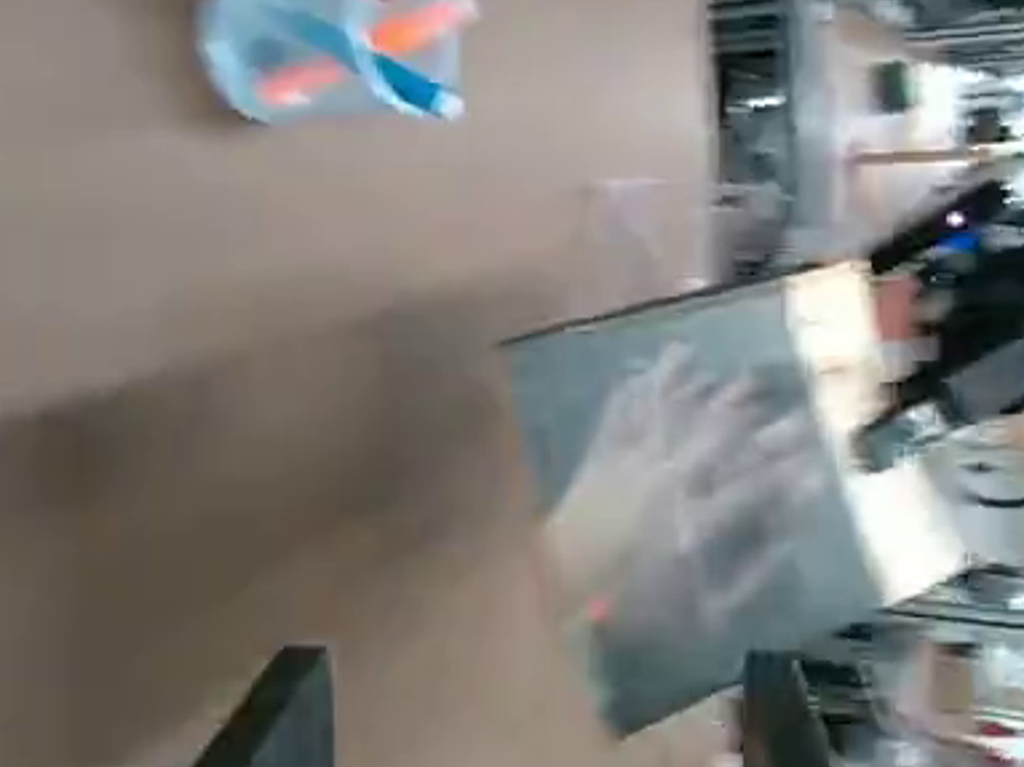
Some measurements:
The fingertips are 34.8 centimeters off the table.
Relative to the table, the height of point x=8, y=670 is 0.0 centimeters.
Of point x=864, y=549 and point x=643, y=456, point x=864, y=549 is higher.
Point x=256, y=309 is 0.0 centimeters above the table.
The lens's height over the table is 41.9 centimeters.
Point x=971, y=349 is 37.2 centimeters above the table.
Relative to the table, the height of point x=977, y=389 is 37.6 centimeters.
